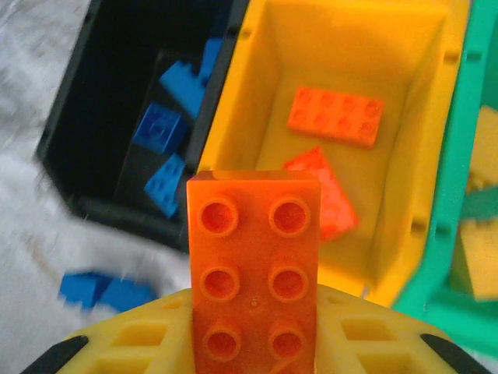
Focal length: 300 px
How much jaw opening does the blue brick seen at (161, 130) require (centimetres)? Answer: around 3.6 centimetres
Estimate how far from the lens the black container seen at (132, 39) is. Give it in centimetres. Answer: around 25.1 centimetres
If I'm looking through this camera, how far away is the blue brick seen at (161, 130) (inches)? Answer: around 10.0 inches
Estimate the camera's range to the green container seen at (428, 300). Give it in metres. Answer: around 0.165 metres
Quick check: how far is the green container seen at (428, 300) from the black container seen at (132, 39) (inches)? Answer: around 11.1 inches
